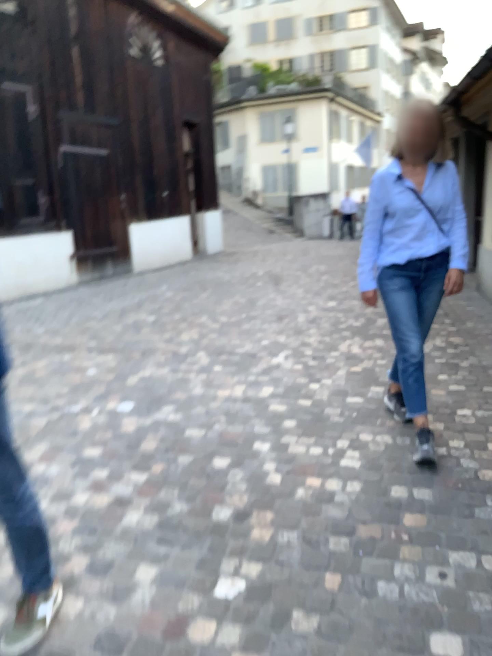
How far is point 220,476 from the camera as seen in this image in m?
2.59

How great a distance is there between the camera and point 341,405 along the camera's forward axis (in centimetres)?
333

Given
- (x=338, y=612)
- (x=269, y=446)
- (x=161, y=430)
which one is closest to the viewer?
(x=338, y=612)

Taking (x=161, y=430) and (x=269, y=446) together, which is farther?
(x=161, y=430)

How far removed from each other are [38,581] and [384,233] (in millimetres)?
2070

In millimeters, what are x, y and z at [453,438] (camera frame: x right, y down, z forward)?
(1055, 594, 2793)

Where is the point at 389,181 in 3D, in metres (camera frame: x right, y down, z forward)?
(0.71, -0.68, 2.71)

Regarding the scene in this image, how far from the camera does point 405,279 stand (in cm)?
273

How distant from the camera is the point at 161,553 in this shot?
206 centimetres

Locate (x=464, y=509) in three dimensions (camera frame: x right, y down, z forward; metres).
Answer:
(0.87, 0.75, 2.20)

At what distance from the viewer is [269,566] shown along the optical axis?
196 centimetres

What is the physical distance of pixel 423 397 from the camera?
9.37 ft

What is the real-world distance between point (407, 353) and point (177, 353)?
89.9 inches

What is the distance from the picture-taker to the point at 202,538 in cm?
214

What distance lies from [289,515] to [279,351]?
7.53 feet

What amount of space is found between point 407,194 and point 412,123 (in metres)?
0.33

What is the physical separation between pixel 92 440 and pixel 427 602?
1.92 meters

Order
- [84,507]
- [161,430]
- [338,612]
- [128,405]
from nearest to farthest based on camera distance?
[338,612] < [84,507] < [161,430] < [128,405]

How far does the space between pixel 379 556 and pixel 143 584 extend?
0.84 meters

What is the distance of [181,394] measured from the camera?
3.66 metres

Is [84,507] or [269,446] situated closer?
[84,507]

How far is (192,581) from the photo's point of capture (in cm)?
190
